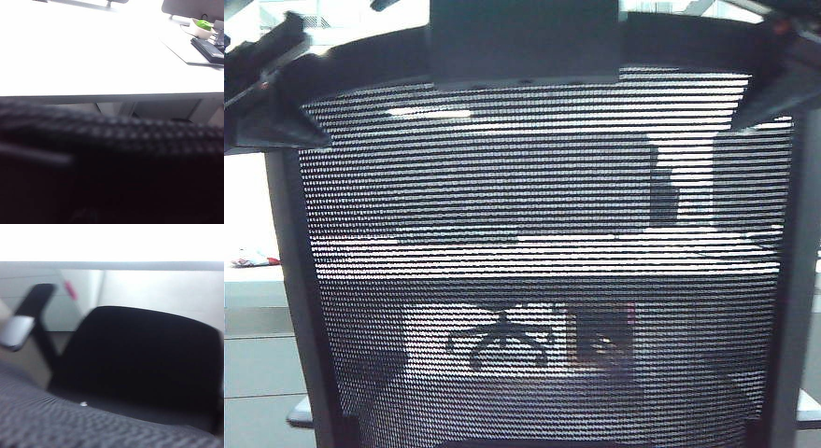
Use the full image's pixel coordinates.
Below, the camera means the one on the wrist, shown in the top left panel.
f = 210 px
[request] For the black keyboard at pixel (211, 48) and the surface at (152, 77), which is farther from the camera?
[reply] The black keyboard at pixel (211, 48) is more distant.
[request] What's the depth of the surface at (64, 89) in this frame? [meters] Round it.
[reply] The camera is 0.45 m from the surface at (64, 89).
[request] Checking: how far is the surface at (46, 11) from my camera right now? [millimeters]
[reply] Looks like 783 mm.
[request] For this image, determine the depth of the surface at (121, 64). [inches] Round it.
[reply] 24 in or so.
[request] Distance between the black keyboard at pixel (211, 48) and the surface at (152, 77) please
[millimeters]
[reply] About 464 mm, straight-line.
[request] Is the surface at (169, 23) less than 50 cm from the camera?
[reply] No
